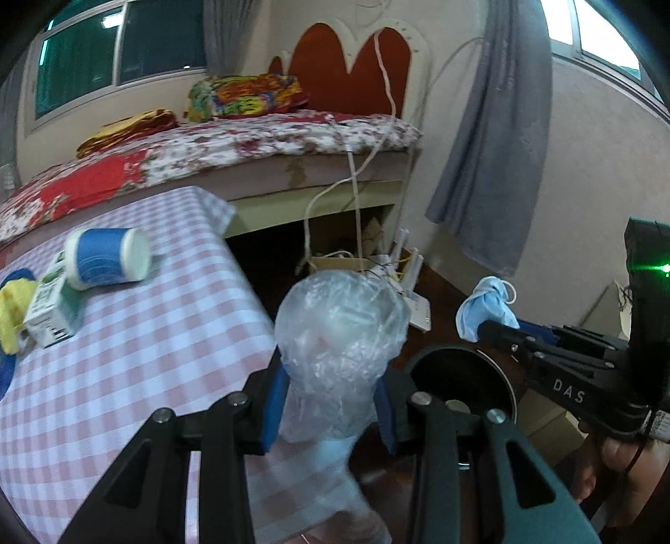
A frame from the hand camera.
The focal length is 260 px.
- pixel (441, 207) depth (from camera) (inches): 24.1
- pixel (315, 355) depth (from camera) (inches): 3.7
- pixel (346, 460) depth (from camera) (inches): 4.7
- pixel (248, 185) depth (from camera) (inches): 21.2
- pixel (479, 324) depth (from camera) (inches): 6.5
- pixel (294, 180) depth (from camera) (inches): 23.7
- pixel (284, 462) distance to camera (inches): 4.4
